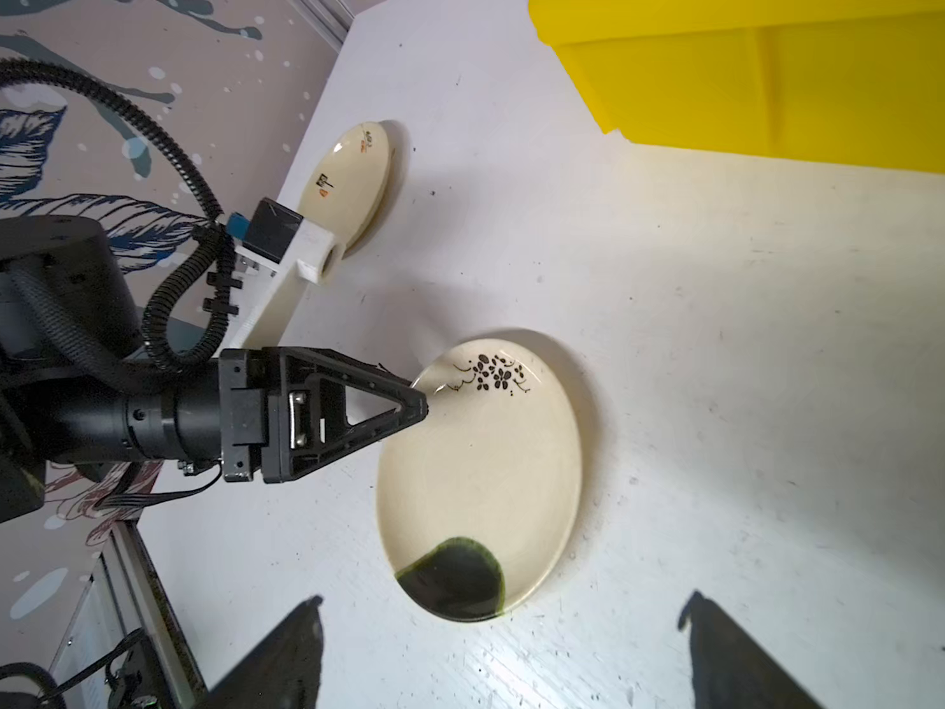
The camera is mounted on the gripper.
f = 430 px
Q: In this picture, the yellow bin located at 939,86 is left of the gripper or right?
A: It's right for the yellow bin located at 939,86.
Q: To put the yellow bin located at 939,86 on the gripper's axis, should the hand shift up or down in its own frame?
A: It's up in the gripper's frame.
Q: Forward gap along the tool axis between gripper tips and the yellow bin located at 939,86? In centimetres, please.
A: The yellow bin located at 939,86: 10.9cm.
